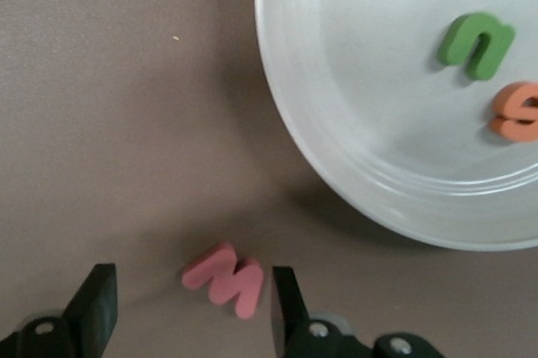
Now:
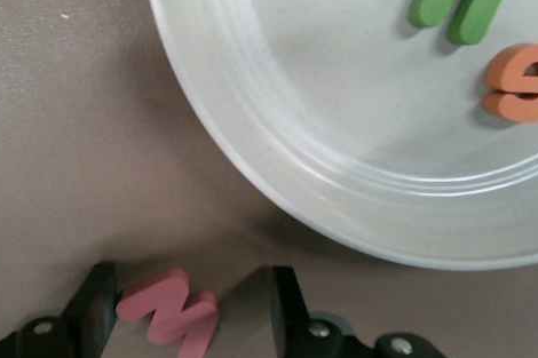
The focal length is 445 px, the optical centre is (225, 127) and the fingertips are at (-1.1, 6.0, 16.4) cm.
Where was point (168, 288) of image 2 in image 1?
[220, 258]
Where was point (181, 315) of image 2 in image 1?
[233, 278]
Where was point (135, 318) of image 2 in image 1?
[197, 286]
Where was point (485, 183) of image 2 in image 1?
[488, 187]
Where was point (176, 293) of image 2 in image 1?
[227, 262]
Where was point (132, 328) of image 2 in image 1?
[194, 294]
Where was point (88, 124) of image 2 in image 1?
[176, 125]
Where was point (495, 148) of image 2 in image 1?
[496, 160]
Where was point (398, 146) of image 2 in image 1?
[422, 155]
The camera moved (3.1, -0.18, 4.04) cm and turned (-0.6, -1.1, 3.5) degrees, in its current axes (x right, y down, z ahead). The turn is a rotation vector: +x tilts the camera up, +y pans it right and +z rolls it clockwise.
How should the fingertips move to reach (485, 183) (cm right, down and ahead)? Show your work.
In image 1: (488, 187)
Lens distortion: small
Without the rotation = (488, 187) rotated by (0.6, 1.1, -3.5) degrees = (502, 166)
Disparity in x = 502 − 485 = 17 px
Pixels from centre = 502 − 225 = 277 px
Depth = (focal length × move right − pixels from centre × move ahead) ÷ disparity = (445 × 3.1 − 277 × 4.04) ÷ 17 = (1379.5 − 1119.08) ÷ 17 = 260.42 ÷ 17 = 15.3 cm
Right of the camera ≈ 9.1 cm
Down from the camera ≈ 1.9 cm
Offset = (right, down, depth) − fingertips = (9.1, 1.9, 15.3) − (-1.1, 6.0, 16.4) = (10.2, -4.1, -1.1) cm
Would closing now pinch that exact spot? no
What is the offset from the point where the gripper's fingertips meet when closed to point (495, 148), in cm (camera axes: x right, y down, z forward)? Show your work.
In image 1: (496, 160)
Lens distortion: small, but the shift is too small to rely on once the turn is undone
Depth ≈ 14.8 cm
Right of the camera = (x − centre x) × depth ÷ focal length = (495 − 225) × 14.8 ÷ 445 = 9.0 cm
Down from the camera = (y − centre y) × depth ÷ focal length = (148 − 127) × 14.8 ÷ 445 = 0.7 cm
Offset = (right, down, depth) − fingertips = (9.0, 0.7, 14.8) − (-1.1, 6.0, 16.4) = (10.1, -5.3, -1.6) cm
Would closing now pinch that exact spot? no
